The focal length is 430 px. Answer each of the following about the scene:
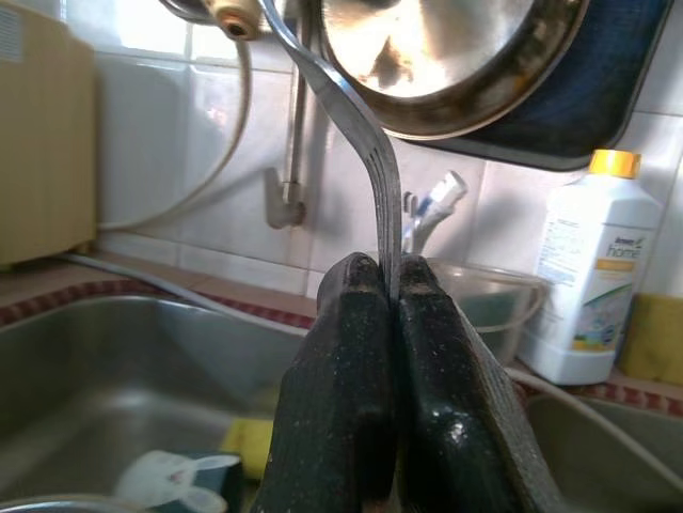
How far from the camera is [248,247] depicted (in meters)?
0.570

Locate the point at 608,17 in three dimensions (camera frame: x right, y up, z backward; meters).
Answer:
(0.246, 0.213, -0.397)

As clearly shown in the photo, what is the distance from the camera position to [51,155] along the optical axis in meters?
0.499

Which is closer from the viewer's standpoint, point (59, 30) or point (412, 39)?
point (412, 39)

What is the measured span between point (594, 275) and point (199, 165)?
471 mm

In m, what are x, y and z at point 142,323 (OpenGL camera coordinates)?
(-0.235, -0.086, -0.508)

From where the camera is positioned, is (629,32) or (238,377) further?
(238,377)

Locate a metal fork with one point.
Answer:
[352,119]

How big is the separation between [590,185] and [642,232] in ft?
0.206

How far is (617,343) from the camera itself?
43.4 cm

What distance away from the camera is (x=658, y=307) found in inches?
17.80

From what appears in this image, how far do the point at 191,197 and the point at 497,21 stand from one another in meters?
0.407

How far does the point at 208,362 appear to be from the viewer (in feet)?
1.663

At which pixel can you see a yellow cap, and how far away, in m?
(615, 164), 0.402 m

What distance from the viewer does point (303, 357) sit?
2.64 inches

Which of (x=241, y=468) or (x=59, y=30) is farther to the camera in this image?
(x=59, y=30)

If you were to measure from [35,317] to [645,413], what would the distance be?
0.609 meters

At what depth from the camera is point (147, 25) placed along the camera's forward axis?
0.550m

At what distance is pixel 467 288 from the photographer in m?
0.410
